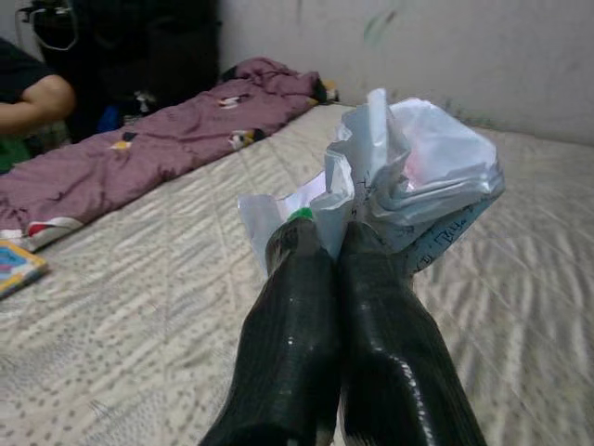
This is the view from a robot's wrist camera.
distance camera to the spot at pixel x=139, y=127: 110.5 centimeters
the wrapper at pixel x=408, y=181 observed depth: 11.3 centimeters
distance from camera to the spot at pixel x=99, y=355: 46.7 centimeters
